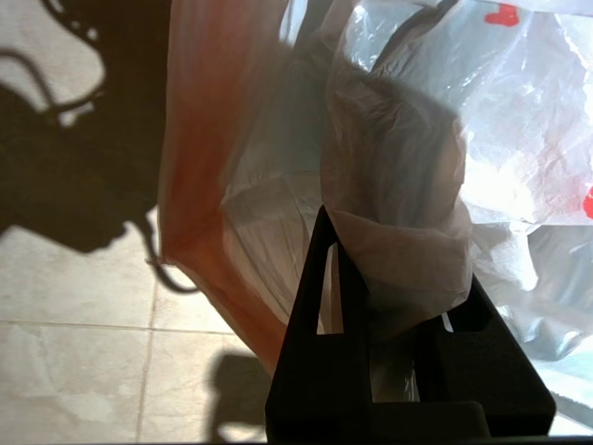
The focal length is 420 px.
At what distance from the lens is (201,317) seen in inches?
16.26

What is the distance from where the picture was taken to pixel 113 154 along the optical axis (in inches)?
13.66

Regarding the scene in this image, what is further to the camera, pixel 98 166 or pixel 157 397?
pixel 157 397

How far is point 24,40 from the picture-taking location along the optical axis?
31.4 cm

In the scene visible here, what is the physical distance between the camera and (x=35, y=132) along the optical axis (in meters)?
0.334

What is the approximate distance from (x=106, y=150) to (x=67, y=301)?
0.457ft

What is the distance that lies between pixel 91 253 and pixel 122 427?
195 millimetres

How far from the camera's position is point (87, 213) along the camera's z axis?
14.16 inches

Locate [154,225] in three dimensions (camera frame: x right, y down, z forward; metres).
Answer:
(-0.121, 0.002, 0.373)

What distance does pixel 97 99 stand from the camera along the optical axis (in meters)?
0.332

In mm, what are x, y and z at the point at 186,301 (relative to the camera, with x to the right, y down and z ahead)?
(-102, 75, 404)

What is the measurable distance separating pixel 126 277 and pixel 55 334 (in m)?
0.082

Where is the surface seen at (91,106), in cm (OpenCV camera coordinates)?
(-15.4, -8.8, 33.3)

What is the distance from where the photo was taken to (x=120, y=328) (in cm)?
40.1

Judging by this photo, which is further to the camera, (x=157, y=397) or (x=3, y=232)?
(x=157, y=397)

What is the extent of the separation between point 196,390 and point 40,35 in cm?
34.0

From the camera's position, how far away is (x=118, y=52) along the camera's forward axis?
0.323 m

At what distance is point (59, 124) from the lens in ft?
1.098

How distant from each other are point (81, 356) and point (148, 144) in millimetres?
209

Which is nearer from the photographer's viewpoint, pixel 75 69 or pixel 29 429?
pixel 75 69

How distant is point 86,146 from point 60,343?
182 millimetres
